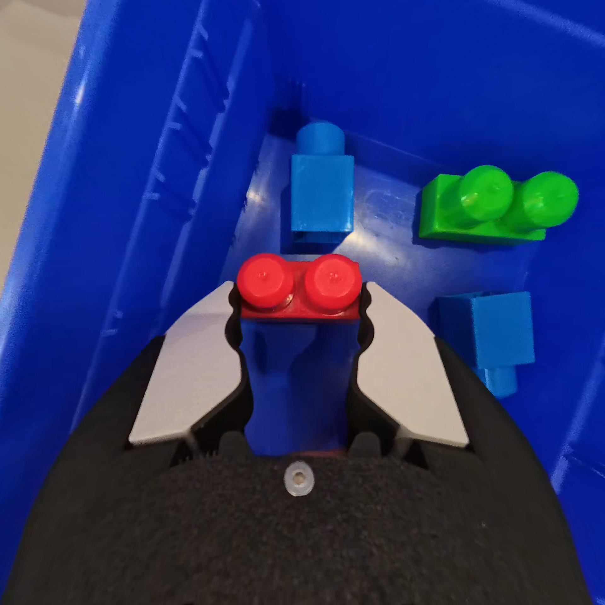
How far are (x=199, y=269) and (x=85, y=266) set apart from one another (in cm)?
5.9

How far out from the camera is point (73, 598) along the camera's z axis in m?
0.036

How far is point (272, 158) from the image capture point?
15.5 cm

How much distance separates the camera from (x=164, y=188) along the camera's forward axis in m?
0.087

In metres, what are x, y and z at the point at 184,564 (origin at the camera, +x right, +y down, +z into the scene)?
(-0.018, 0.041, 0.039)

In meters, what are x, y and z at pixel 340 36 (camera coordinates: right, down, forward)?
(0.016, -0.111, 0.106)

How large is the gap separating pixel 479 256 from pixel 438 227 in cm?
4.4

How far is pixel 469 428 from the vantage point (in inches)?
2.44

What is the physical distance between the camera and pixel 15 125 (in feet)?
0.494

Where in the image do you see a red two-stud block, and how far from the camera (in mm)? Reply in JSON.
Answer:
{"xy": [298, 290], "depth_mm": 131}

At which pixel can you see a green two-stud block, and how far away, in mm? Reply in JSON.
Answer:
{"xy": [484, 209], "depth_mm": 123}

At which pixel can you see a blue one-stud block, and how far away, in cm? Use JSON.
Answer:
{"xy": [322, 193], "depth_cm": 12.5}

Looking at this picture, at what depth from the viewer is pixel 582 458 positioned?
0.366 feet

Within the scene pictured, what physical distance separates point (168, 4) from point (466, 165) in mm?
157

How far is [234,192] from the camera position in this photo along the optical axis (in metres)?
0.137

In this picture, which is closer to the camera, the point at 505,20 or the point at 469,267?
the point at 505,20

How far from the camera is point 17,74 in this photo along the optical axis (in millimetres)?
149

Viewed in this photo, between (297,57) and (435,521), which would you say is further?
(297,57)

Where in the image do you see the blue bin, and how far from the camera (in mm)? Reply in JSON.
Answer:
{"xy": [137, 170], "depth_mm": 75}

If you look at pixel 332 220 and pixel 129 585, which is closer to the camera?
pixel 129 585

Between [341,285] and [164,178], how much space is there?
78mm
